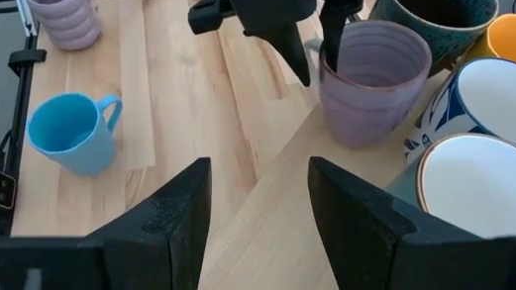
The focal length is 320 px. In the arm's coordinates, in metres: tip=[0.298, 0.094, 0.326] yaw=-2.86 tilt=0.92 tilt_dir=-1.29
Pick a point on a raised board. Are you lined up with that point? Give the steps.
Raised board: pixel (279, 199)
Spot straight below the gripper: (244, 256)
Gap right in the picture ≈ 0.035 m
Gap up in the picture ≈ 0.051 m
Picture right, in the arm's axes = (cos(yaw), sin(yaw)) = (cos(-2.86), sin(-2.86)) = (-0.961, -0.278)
Picture up, in the arm's axes = (-sin(yaw), cos(yaw)) = (0.278, -0.961)
Move = gap right * picture right + gap up * picture up = 0.035 * (-0.961, -0.278) + 0.051 * (0.278, -0.961) = (-0.019, -0.059) m
Target = tip + move = (0.298, 0.094) + (-0.019, -0.059) = (0.279, 0.035) m
Distance to move = sqrt((-0.019)^2 + (-0.059)^2) = 0.062 m
Lined up (within 0.02 m)? 0.062 >= 0.02, so no
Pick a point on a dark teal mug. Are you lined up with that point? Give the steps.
Dark teal mug: pixel (439, 3)
Spot straight below the gripper: (244, 256)
Gap right in the picture ≈ 0.209 m
Gap up in the picture ≈ 0.239 m
Picture right, in the arm's axes = (cos(yaw), sin(yaw)) = (cos(-2.86), sin(-2.86)) = (-0.961, -0.278)
Picture up, in the arm's axes = (-sin(yaw), cos(yaw)) = (0.278, -0.961)
Move = gap right * picture right + gap up * picture up = 0.209 * (-0.961, -0.278) + 0.239 * (0.278, -0.961) = (-0.134, -0.288) m
Target = tip + move = (0.298, 0.094) + (-0.134, -0.288) = (0.164, -0.194) m
Distance to move = sqrt((-0.134)^2 + (-0.288)^2) = 0.318 m
Lined up (within 0.02 m)? 0.318 >= 0.02, so no
